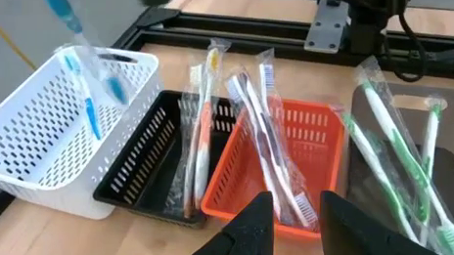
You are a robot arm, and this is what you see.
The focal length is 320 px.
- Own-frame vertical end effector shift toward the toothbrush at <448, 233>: down
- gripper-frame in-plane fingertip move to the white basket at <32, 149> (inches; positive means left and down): 11, 3
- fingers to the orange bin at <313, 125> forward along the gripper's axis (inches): 10
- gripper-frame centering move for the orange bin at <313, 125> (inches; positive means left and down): -2, 2
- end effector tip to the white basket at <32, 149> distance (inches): 16
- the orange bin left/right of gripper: right
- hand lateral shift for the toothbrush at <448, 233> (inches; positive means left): -6
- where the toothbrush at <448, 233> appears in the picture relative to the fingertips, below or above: below
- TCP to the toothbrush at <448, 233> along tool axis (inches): 5
